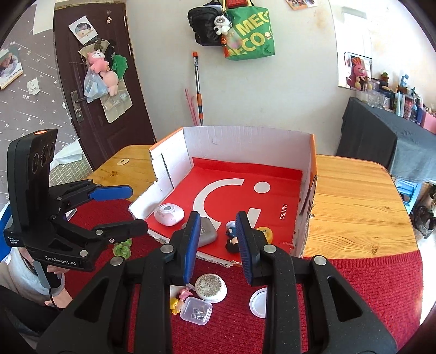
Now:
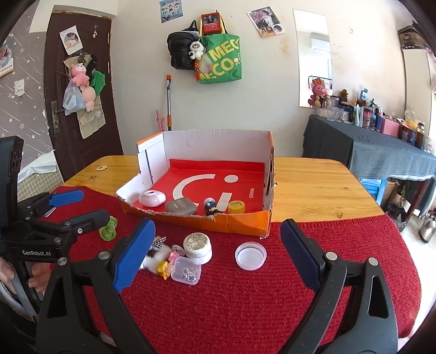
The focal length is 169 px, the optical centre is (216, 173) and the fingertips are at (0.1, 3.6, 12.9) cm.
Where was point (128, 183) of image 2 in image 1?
[142, 195]
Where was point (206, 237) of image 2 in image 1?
[220, 280]
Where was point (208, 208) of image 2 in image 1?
[229, 236]
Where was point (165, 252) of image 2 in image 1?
[177, 288]
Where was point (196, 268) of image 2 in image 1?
[207, 308]
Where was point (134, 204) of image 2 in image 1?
[148, 222]
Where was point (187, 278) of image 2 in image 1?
[197, 318]
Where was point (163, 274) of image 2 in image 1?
[173, 311]
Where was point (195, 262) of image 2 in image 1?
[207, 303]
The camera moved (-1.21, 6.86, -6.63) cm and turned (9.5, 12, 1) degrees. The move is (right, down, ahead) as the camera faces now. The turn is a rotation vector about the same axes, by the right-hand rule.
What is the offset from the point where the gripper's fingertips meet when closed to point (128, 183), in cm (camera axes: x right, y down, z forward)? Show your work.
Match in image 1: (142, 195)
Lens distortion: significant, but it mostly cancels in the depth
Corrected for the turn = (142, 195) rotated by (-9.5, -12, -1) degrees = (91, 231)
Disparity in y = 231 − 183 = 48 px
Pixels from centre = 231 − 173 = 58 px
Depth = (focal length × move down − pixels from centre × move ahead) ÷ disparity = (169 × 6.86 − 58 × (-6.63)) ÷ 48 = (1159.34 − (-384.54)) ÷ 48 = 1543.88 ÷ 48 = 32.2 cm
Right of the camera ≈ -18.8 cm
Down from the camera ≈ 2.0 cm
From the fingertips = (right, down, depth) − fingertips = (-18.8, 2.0, 32.2) − (0.1, 3.6, 12.9) = (-18.9, -1.6, 19.3) cm
Between the fingers? no
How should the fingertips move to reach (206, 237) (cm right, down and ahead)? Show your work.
Match in image 1: (220, 280)
Lens distortion: too large to triangulate
Depth ≈ 20.7 cm
Right of the camera ≈ -1.3 cm
Down from the camera ≈ 8.2 cm
From the fingertips = (right, down, depth) − fingertips = (-1.3, 8.2, 20.7) − (0.1, 3.6, 12.9) = (-1.4, 4.6, 7.8) cm
Between the fingers? no
